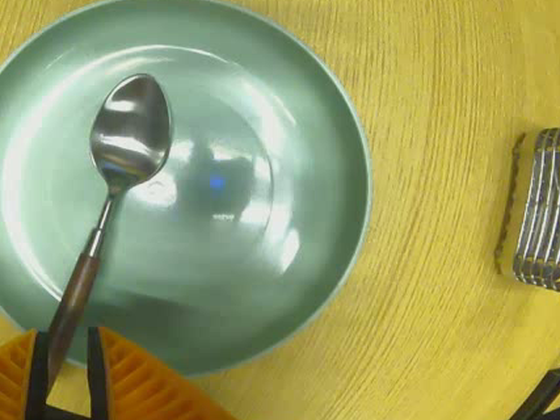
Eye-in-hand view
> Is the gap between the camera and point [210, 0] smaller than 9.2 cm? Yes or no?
No.
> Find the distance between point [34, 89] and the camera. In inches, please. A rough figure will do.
Roughly 7 in.
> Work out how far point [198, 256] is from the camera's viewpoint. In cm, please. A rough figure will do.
It's about 22 cm away.
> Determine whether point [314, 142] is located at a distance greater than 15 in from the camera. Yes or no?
No.
